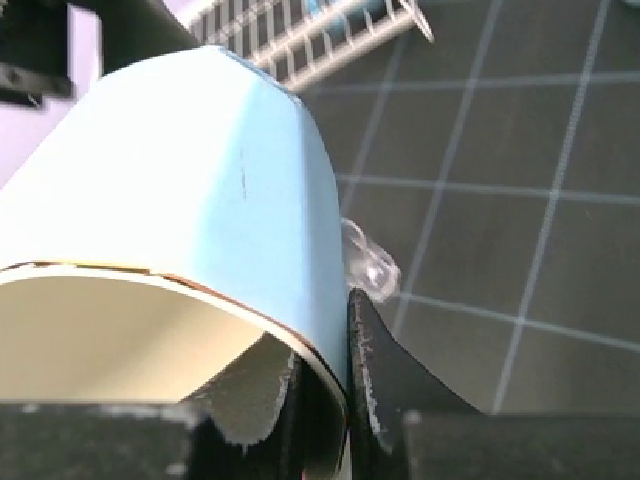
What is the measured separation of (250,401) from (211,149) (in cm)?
5.6

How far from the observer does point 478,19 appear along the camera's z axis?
1.972ft

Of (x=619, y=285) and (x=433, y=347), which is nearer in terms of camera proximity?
(x=619, y=285)

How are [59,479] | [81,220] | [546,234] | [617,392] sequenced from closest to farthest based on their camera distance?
1. [59,479]
2. [81,220]
3. [617,392]
4. [546,234]

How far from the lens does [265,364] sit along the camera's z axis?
0.098 meters

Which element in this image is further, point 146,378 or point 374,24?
point 374,24

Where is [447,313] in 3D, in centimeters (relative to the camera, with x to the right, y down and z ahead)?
(10.8, 6.2, 51.3)

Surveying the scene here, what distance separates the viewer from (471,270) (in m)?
0.511

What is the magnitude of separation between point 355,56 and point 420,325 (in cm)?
33.7

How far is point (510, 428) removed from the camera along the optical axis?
0.033 meters

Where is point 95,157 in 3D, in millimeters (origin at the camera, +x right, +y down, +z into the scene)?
(-41, -15, 112)

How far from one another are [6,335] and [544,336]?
1.333 ft

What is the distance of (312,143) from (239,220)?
0.158 feet

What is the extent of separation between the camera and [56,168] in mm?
111

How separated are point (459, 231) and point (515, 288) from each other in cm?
7.6

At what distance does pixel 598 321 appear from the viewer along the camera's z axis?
435 millimetres

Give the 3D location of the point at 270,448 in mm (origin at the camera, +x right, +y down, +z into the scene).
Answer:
(-5, 22, 64)

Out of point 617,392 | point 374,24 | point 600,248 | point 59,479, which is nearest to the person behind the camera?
point 59,479

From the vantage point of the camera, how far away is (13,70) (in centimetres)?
27.5

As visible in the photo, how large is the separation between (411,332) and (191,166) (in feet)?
1.436

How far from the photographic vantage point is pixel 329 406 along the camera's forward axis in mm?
111

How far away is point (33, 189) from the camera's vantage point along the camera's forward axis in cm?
10.7
